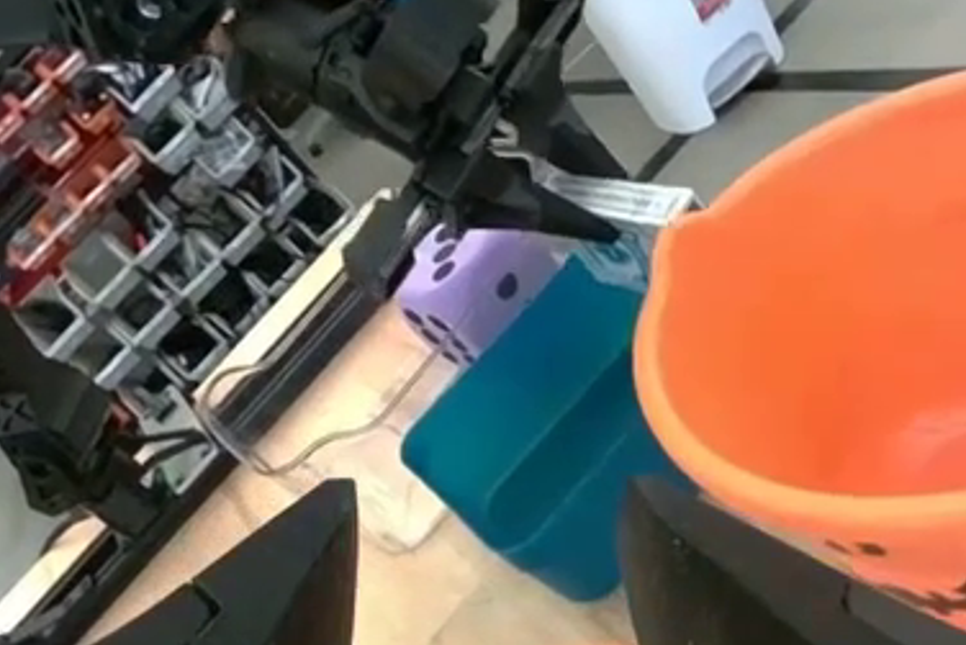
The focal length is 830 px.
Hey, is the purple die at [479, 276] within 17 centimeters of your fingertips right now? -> no
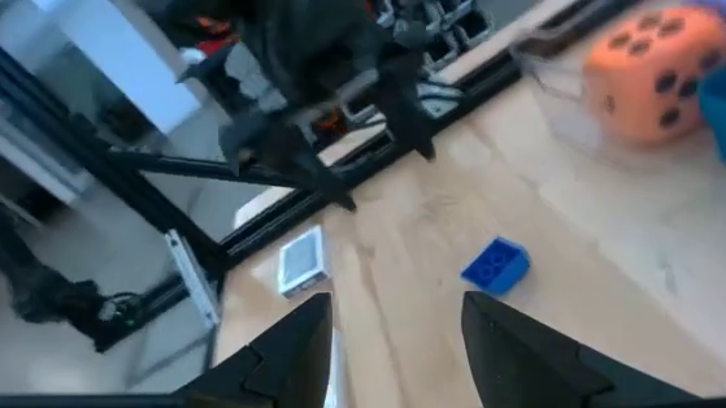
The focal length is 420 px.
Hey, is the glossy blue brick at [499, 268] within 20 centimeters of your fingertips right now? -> no
